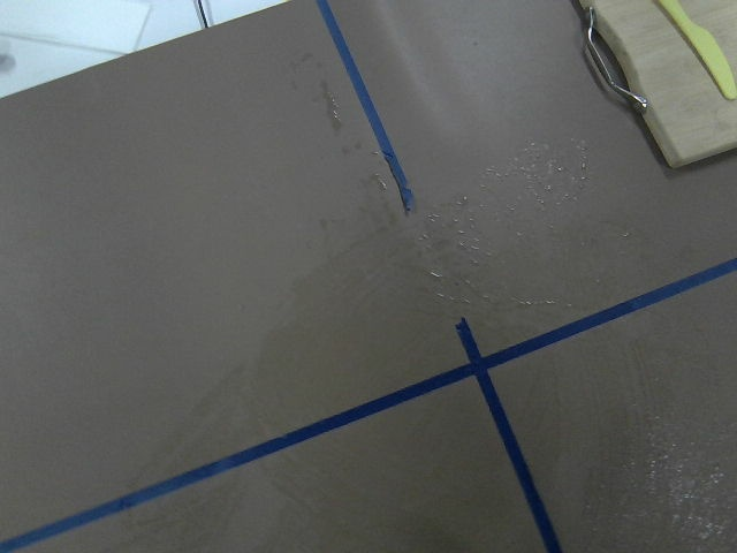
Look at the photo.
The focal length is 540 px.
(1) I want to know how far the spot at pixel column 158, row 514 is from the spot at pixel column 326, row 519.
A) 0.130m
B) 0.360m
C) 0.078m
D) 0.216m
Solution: A
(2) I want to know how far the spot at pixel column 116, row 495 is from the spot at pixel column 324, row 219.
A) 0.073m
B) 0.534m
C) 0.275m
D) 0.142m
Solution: C
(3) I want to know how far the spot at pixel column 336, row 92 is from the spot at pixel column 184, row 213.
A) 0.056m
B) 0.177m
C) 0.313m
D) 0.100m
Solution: B
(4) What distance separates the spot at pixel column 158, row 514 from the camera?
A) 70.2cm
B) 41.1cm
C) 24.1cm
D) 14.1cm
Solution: B
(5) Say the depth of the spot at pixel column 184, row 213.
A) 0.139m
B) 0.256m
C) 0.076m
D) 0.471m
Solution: D
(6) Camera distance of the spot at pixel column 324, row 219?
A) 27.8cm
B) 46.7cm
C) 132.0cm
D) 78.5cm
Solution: B
